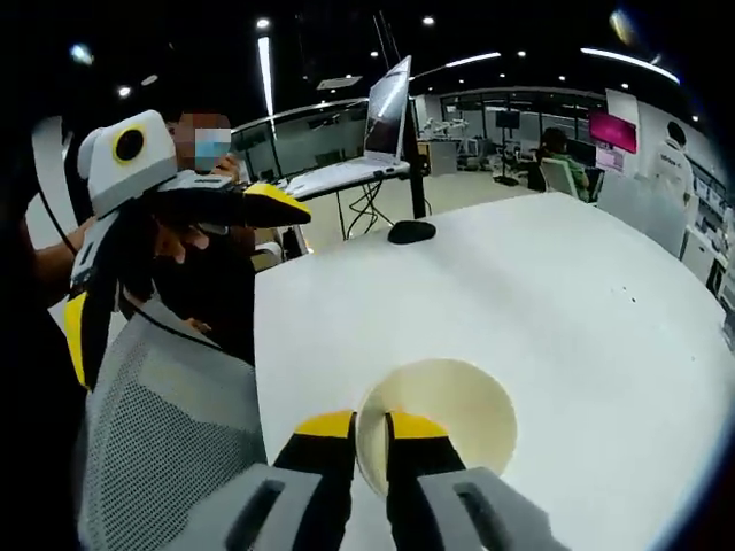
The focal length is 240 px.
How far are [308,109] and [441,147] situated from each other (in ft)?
10.31

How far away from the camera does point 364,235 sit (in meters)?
0.56

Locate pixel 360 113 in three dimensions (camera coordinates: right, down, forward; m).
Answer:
(-0.194, -4.234, 4.373)

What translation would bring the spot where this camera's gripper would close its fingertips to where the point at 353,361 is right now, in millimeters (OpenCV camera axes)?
(-29, 19, 148)

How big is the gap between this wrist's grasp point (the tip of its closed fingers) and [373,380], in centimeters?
12.7

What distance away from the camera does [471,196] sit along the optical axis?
3041 millimetres

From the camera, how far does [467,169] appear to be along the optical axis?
14.200 ft

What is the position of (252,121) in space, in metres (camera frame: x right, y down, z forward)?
(-2.773, -4.204, 4.126)

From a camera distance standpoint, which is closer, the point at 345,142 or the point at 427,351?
the point at 427,351

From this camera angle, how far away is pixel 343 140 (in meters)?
4.75

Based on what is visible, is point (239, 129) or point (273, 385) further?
point (239, 129)

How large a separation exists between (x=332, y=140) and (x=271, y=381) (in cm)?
587.0

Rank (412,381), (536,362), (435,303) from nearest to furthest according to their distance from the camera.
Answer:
(412,381), (536,362), (435,303)

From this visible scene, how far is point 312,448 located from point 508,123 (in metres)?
4.80

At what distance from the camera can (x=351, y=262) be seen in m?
0.47

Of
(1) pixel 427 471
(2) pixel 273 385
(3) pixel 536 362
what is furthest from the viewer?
(2) pixel 273 385

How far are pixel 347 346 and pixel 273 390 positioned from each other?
107 mm

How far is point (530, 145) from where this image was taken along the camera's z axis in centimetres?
335.2

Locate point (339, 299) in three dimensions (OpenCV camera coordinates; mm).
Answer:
(-45, 3, 377)

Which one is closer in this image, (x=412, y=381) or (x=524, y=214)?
(x=412, y=381)

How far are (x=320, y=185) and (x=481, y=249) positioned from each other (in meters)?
0.34

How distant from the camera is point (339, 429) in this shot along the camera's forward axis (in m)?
0.09

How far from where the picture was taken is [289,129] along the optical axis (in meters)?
4.47

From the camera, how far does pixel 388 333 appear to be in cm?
30.2

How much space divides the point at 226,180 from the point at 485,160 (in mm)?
5545

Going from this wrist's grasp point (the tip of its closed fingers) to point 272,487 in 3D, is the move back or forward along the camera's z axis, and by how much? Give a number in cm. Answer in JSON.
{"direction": "back", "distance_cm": 8.2}

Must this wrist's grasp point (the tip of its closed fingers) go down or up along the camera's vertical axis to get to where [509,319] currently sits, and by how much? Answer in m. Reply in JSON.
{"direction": "up", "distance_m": 0.026}
